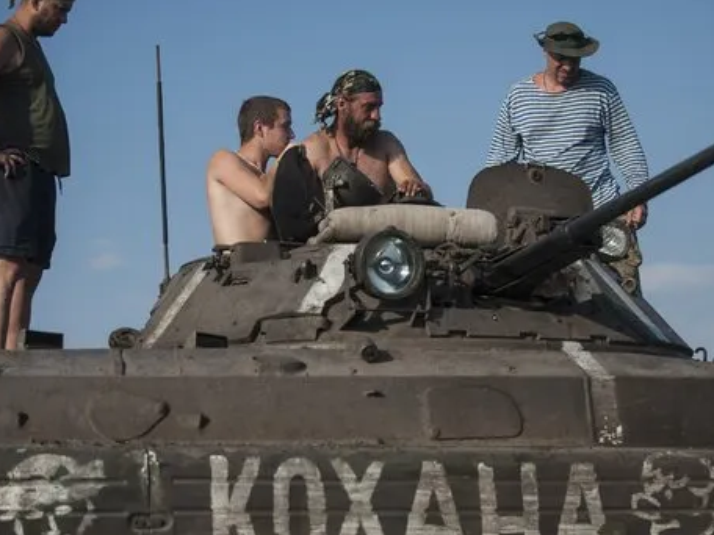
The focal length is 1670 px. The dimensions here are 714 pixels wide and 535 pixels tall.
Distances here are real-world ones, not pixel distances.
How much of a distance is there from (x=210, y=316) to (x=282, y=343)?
0.75 meters

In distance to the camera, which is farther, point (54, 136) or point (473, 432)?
point (54, 136)

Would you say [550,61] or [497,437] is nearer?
[497,437]

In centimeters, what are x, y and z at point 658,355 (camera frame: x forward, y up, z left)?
(965, -51, -175)

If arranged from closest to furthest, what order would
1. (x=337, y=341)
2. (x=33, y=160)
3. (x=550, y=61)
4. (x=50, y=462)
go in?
1. (x=50, y=462)
2. (x=337, y=341)
3. (x=33, y=160)
4. (x=550, y=61)

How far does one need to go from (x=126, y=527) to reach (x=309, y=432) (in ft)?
3.37

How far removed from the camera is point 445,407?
8362mm

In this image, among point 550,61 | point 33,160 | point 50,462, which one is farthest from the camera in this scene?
point 550,61

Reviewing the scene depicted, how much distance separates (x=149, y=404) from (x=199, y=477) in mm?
566

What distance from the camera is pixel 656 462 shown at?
26.7ft

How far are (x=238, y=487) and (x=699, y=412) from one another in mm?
2429

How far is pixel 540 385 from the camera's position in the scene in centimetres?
849

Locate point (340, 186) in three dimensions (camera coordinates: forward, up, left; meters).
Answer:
(11.04, 0.53, 0.11)

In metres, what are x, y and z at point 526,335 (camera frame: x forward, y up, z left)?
(9.53, -0.39, -0.97)

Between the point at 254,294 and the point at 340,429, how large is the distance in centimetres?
184

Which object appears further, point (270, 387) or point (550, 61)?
point (550, 61)

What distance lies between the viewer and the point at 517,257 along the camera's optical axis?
9523 mm

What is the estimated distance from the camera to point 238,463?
25.7ft

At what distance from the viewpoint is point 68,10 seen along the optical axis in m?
11.4

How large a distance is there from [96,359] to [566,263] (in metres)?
2.82

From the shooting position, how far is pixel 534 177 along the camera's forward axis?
11116 millimetres

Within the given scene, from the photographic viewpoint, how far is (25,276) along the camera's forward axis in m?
11.0

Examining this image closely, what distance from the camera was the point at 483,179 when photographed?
1139 cm
